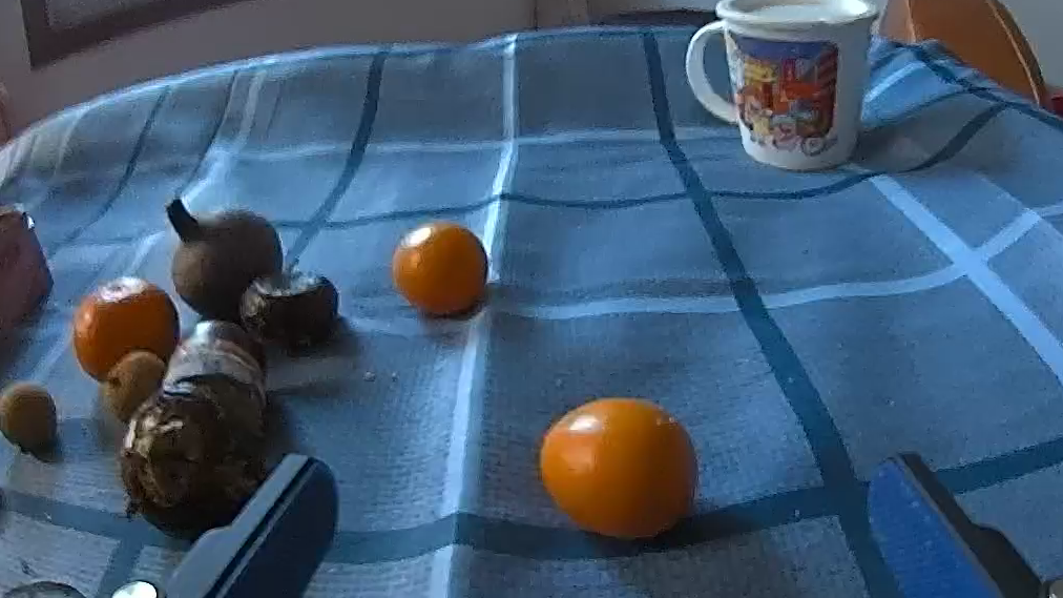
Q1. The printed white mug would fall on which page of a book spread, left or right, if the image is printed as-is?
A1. right

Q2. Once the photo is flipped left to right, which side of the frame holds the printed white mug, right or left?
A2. left

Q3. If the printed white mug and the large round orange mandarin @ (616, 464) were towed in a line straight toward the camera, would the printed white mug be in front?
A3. no

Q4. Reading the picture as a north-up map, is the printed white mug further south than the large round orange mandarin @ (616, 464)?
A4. no

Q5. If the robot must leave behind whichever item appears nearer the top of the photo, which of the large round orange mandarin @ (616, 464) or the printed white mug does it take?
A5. the large round orange mandarin

